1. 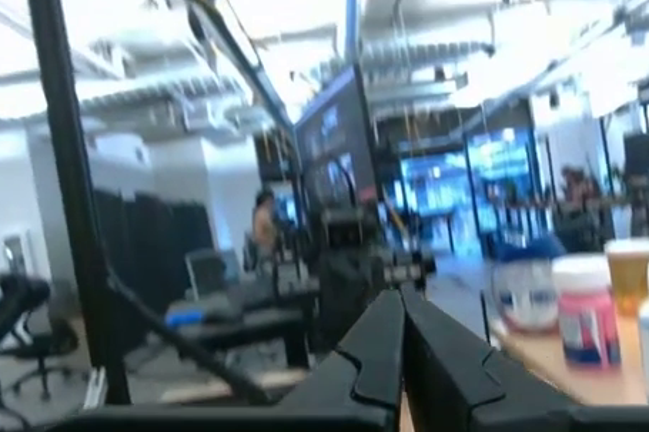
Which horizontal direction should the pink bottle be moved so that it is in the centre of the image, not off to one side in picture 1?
Left
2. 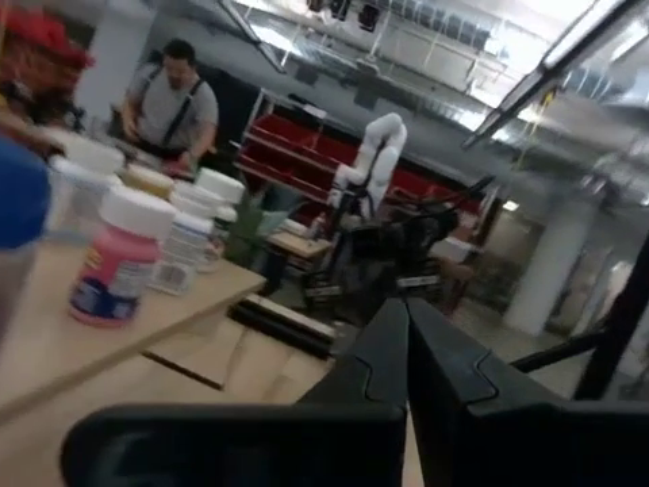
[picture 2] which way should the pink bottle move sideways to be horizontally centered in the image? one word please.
Right
